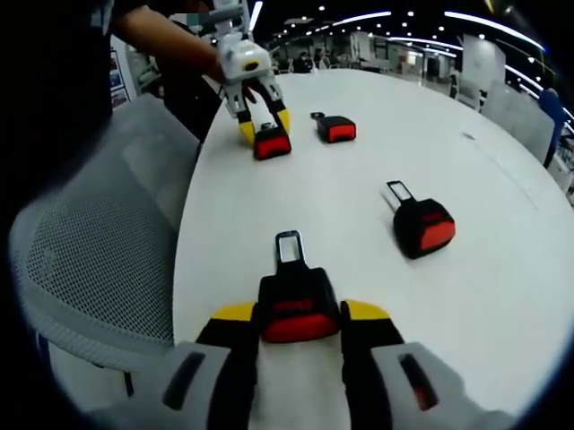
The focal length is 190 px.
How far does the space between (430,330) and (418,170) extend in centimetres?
20.0

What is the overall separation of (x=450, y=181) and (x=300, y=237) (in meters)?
0.22

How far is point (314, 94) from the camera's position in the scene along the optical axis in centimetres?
53.0

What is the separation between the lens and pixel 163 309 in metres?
0.13

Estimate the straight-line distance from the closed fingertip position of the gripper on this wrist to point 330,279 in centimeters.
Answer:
3.2

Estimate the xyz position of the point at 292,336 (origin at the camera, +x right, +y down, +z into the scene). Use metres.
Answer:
(0.000, 0.069, 0.096)

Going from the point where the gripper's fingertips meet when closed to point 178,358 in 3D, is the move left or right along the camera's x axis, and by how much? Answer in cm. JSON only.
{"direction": "left", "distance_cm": 4.6}

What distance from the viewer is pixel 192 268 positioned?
0.16m

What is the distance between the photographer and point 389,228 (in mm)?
160

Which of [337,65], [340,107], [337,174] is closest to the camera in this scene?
[337,174]

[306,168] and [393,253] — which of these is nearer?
[393,253]

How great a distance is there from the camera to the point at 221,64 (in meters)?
0.21

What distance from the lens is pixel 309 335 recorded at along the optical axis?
0.317 feet

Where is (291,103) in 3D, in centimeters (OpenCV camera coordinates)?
(-0.7, -33.5, 47.2)

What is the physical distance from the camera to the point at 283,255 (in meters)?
0.16

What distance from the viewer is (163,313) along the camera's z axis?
130 mm

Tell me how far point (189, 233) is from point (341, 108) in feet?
1.38

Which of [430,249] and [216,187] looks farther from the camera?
[216,187]

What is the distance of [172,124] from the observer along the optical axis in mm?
314

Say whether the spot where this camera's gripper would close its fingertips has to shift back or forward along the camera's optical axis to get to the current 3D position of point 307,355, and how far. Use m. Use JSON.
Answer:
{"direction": "back", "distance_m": 0.022}

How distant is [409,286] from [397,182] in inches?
4.45

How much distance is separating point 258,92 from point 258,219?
25.2cm

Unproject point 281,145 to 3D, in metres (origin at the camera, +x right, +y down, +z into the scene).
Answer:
(-0.017, -0.106, 0.256)

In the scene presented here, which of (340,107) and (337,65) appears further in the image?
(337,65)

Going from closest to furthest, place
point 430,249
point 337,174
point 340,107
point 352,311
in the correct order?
point 352,311 < point 430,249 < point 337,174 < point 340,107

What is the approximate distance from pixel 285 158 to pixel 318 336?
23.0cm

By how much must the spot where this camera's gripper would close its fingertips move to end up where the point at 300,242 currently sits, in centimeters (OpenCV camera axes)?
(0.2, -4.3, 3.2)
